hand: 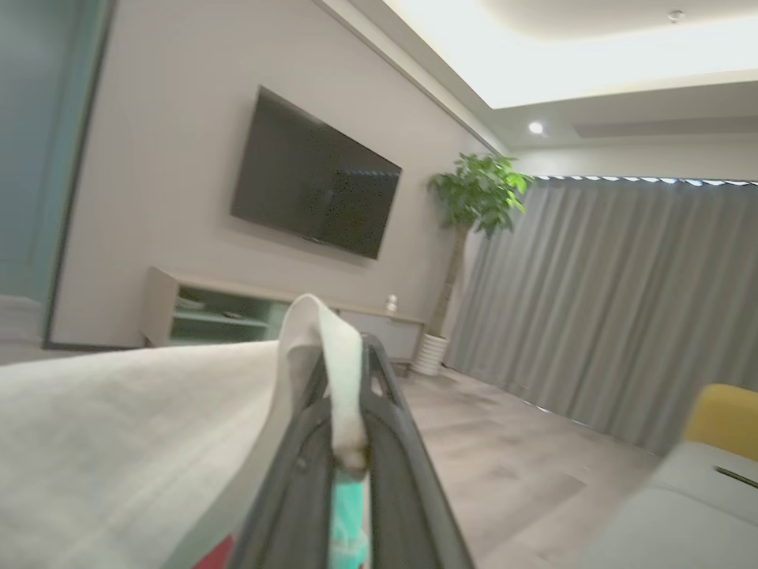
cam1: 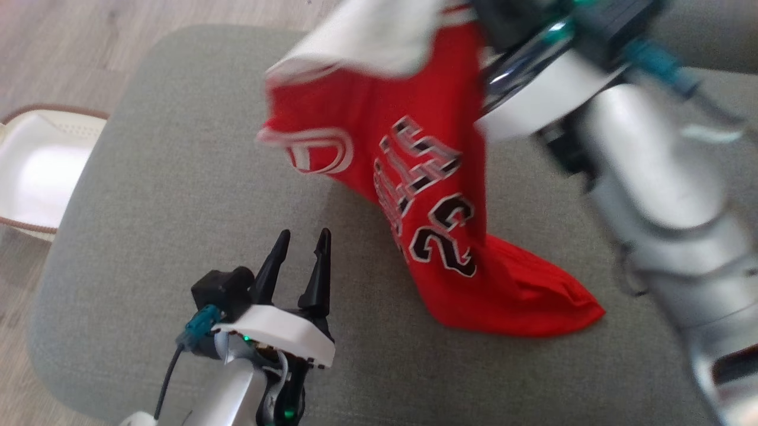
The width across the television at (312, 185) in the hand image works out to 72 cm.
